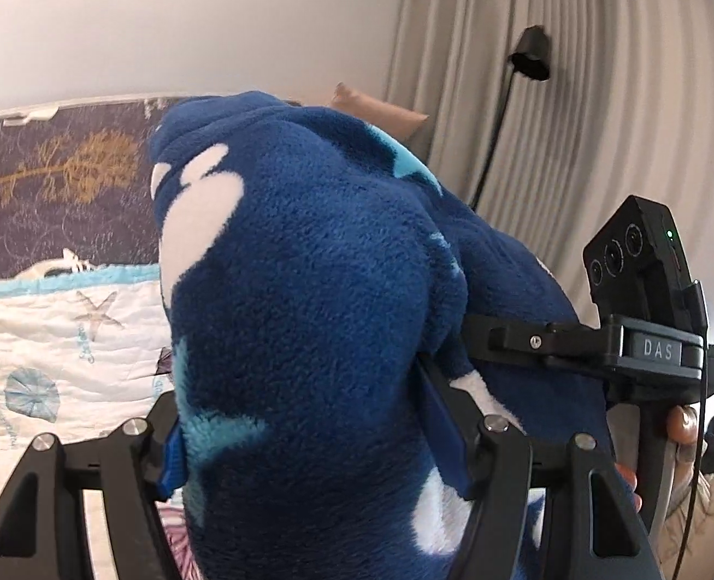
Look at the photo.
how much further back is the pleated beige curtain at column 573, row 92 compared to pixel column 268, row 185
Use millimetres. Something like 644 mm.
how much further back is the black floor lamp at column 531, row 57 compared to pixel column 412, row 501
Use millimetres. Something like 561 mm.
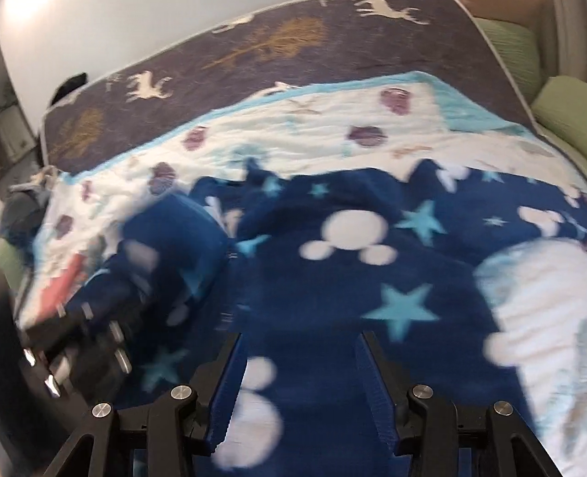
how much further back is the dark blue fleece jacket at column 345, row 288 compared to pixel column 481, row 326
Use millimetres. Something like 70 mm.
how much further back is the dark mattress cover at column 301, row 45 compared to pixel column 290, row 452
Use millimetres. Something like 642 mm.
